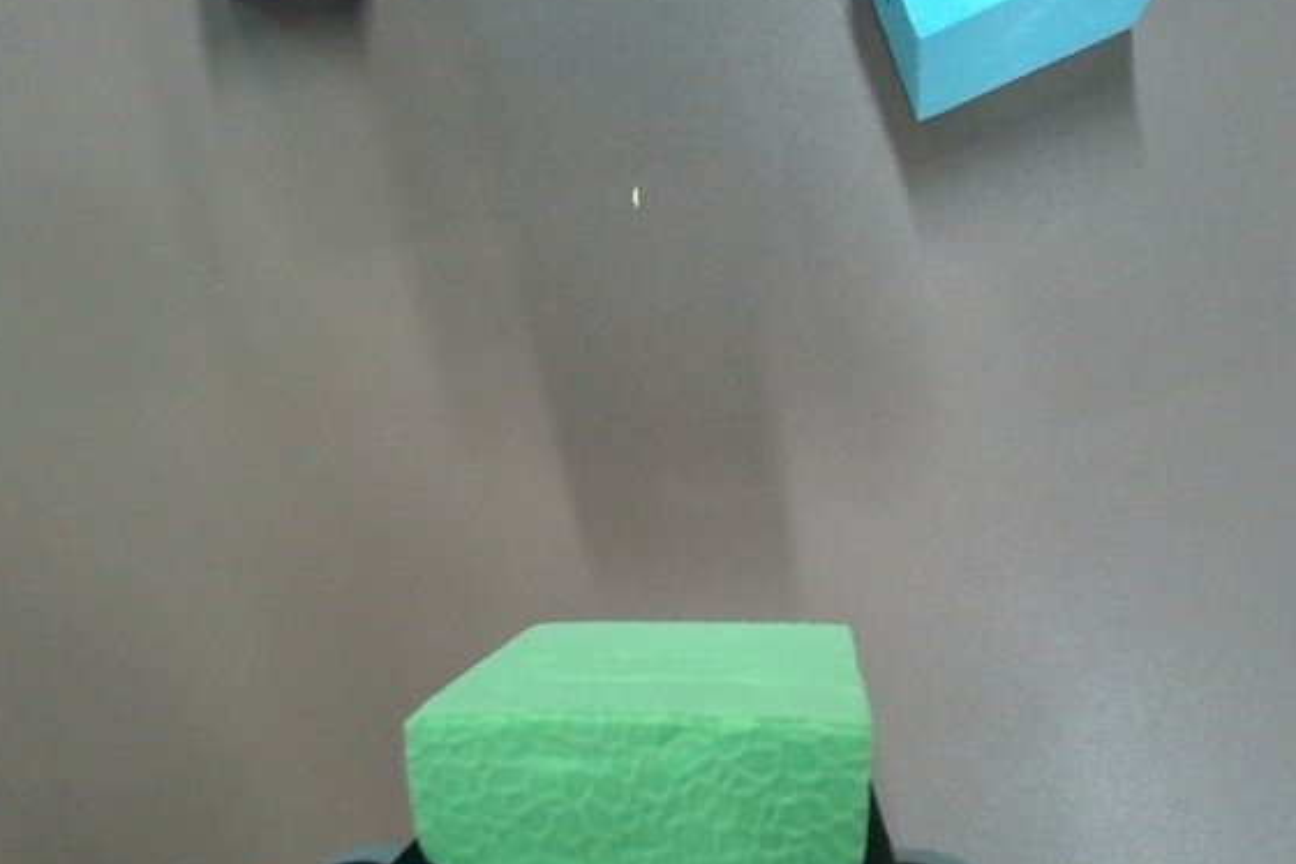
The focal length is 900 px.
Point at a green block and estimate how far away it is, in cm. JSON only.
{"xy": [638, 793], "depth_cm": 11.1}
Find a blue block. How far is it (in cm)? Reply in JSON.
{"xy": [982, 8], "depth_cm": 19.2}
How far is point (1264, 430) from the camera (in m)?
0.242
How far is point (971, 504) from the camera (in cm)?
25.9
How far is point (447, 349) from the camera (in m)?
0.288
